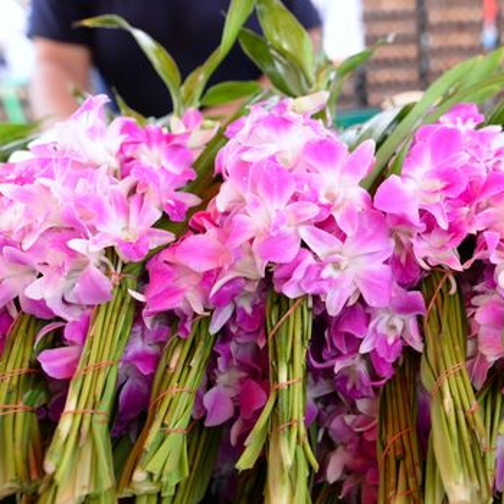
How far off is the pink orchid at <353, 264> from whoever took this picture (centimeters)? The camera is separated from the pink orchid at <353, 264> by 70.3cm.
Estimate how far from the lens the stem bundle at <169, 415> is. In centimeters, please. In camera coordinates, the stem bundle at <169, 415> has a depth of 70.7cm.
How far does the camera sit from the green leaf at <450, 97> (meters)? The depth of the green leaf at <450, 97> is 0.855m.
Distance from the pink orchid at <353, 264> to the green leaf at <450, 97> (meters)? A straight line from the green leaf at <450, 97> to the pink orchid at <353, 264> would be 0.219m long.
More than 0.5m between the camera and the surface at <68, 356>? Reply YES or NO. YES
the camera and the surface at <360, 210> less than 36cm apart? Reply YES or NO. NO
